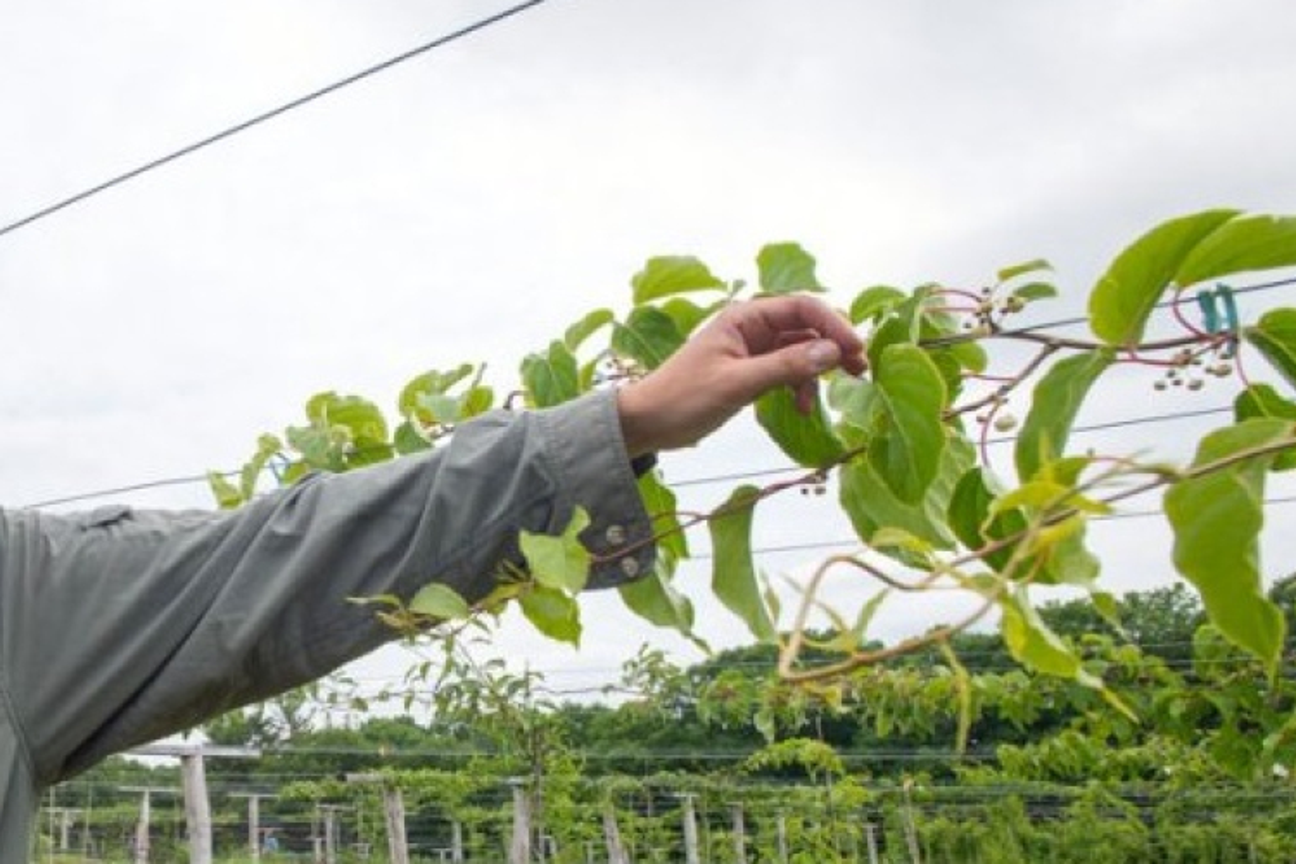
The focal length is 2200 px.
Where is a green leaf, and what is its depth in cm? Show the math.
Position in the image: (909, 420)
Edges: (906, 344), (909, 501)
Span in pixels = √((909 − 906)² + (501 − 344)²) = 157 px
Physical span ≈ 10.3 cm
Distance = focal length × physical span ÷ span in pixels = 2200 × 10.3 ÷ 157 = 144.3 cm
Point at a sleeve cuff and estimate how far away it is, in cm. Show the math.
Position in the image: (602, 486)
Edges: (576, 400), (629, 579)
Span in pixels = √((629 − 576)² + (579 − 400)²) = 187 px
Physical span ≈ 12.3 cm
Distance = focal length × physical span ÷ span in pixels = 2200 × 12.3 ÷ 187 = 144.7 cm
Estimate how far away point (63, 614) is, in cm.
156.7
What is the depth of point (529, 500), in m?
1.460
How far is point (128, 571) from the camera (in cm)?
157.8
